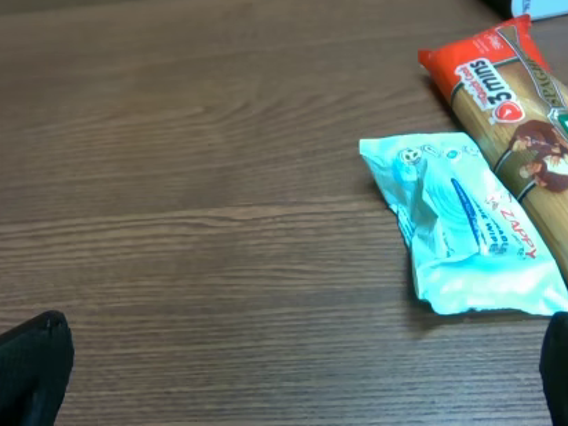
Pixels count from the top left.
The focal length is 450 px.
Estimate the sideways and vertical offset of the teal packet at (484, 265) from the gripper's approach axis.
0.098 m to the right / 0.071 m down
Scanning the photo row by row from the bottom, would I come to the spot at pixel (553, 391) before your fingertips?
yes
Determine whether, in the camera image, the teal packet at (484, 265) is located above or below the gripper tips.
above
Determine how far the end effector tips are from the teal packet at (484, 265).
0.171 m
